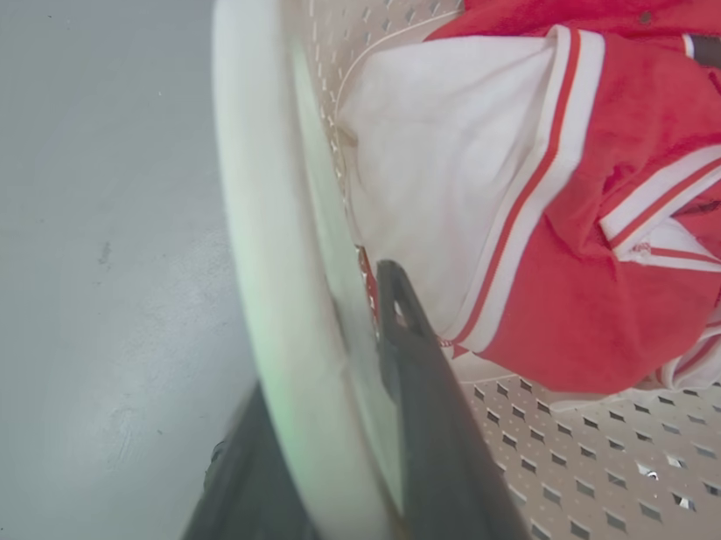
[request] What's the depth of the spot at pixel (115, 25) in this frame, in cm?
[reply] Close to 36.5cm.
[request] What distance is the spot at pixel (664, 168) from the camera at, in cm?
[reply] Roughly 18.9cm from the viewpoint.
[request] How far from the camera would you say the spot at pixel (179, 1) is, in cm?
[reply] Roughly 36.7cm from the viewpoint.
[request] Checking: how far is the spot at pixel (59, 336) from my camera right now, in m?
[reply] 0.351m or so.
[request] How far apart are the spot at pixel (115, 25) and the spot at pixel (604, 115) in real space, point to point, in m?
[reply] roughly 0.400m
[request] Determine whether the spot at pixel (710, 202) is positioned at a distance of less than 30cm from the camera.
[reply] yes
